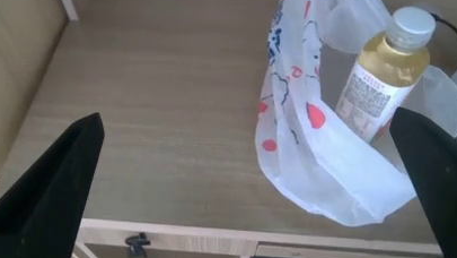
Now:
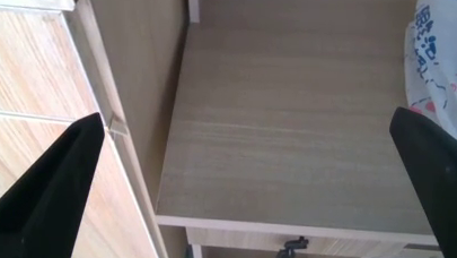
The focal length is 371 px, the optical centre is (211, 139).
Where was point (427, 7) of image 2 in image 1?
[283, 0]
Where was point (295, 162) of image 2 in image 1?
[138, 157]
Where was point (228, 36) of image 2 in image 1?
[104, 33]
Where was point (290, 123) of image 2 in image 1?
[143, 119]
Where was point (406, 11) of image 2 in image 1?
hidden
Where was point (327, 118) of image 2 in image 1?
[183, 113]
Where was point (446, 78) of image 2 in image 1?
[284, 71]
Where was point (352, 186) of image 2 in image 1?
[190, 181]
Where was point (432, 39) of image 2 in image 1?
[279, 31]
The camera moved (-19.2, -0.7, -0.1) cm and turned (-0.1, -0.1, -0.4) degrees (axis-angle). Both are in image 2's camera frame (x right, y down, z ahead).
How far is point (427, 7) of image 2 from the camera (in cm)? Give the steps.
Match in image 1: (283, 0)
Lens distortion: small
Corrected for the turn = (283, 0) rotated by (0.1, 0.1, 0.4) degrees = (285, 0)
Disparity in x = 285 - 427 = -142 px
Pixels from centre = 285 - 211 = 74 px
Depth = (focal length · move right - pixels from centre · move ahead) / disparity = (371 · (-19.2) - 74 · (-0.1)) / (-142) = (-7123.2 - (-7.4)) / (-142) = -7115.8 / (-142) = 50.1 cm
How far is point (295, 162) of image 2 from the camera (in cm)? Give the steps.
Match in image 1: (138, 157)
Lens distortion: small
Corrected for the turn = (138, 157) rotated by (0.1, 0.1, 0.4) degrees = (139, 156)
Disparity in x = 139 - 295 = -156 px
Pixels from centre = 139 - 211 = -72 px
Depth = (focal length · move right - pixels from centre · move ahead) / disparity = (371 · (-19.2) - (-72) · (-0.1)) / (-156) = (-7123.2 - 7.2) / (-156) = -7130.4 / (-156) = 45.7 cm
